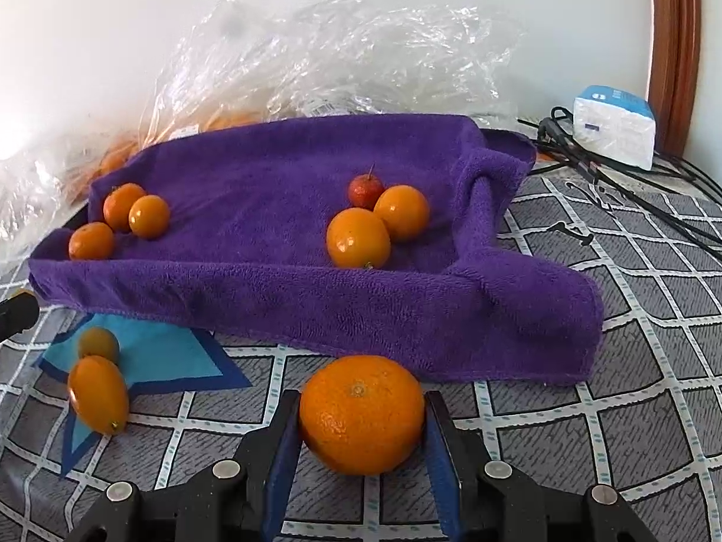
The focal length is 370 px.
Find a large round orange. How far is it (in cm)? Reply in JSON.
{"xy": [362, 405], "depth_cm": 10.0}
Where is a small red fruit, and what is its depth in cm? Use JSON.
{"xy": [366, 189], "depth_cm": 21.6}
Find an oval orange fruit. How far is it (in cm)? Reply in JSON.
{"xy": [402, 208], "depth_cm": 18.4}
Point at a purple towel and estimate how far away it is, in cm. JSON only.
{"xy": [458, 307], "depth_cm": 12.8}
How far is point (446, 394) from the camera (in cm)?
13.8
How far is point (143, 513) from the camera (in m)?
0.060
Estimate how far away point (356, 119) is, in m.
0.278
